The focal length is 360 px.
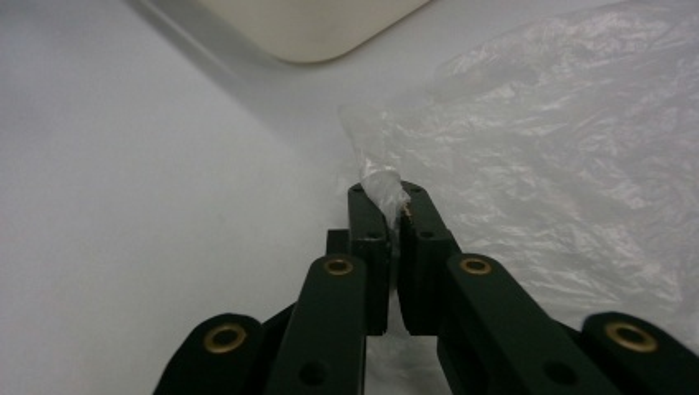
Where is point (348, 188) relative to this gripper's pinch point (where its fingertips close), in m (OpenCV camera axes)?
(-0.009, -0.009, 0.011)

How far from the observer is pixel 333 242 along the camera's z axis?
9.0cm

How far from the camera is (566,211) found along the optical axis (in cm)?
11.1

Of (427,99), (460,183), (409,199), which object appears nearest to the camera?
(409,199)

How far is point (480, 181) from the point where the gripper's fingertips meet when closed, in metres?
0.04

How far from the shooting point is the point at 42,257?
12.6 centimetres

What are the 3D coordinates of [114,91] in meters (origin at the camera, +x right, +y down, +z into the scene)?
(-0.117, -0.053, 0.177)

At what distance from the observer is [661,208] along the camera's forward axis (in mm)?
106

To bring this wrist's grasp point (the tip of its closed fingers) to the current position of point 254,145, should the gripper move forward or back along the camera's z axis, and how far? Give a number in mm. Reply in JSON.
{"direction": "forward", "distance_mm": 38}

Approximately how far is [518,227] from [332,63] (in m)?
0.12

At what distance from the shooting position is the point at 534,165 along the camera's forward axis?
12.5 centimetres

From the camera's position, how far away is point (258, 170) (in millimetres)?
142

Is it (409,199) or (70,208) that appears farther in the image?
(70,208)

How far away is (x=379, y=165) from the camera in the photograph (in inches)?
4.60

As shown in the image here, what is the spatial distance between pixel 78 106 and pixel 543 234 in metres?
0.21

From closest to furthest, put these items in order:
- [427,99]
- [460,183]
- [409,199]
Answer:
[409,199], [460,183], [427,99]

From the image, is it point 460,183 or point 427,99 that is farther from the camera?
point 427,99

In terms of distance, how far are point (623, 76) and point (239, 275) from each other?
0.18m

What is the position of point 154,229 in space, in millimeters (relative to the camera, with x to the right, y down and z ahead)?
(-71, 12, 130)

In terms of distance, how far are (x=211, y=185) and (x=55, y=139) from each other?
84mm

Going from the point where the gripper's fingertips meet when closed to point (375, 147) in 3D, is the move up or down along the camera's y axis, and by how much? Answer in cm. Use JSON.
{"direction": "up", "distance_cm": 2.5}

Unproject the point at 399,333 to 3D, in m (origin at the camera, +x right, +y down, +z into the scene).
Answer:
(0.014, 0.037, 0.097)

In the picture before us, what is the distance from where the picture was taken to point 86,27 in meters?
0.21

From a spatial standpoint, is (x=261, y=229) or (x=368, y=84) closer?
(x=261, y=229)

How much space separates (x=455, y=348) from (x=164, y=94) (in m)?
0.17

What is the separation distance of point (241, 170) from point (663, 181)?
14.7cm

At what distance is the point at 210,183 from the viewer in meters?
0.14
